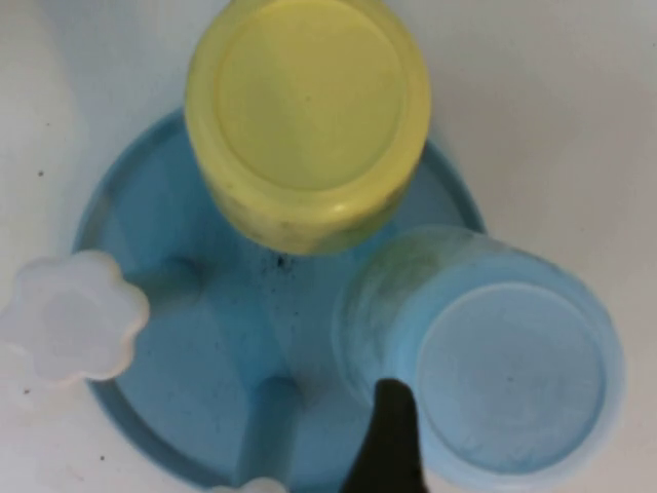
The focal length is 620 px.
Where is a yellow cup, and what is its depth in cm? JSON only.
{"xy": [309, 102], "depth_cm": 15.9}
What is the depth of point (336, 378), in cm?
29.2
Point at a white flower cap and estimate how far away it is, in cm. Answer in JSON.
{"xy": [74, 313], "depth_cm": 14.3}
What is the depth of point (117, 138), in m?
0.282
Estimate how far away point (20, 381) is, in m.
0.286
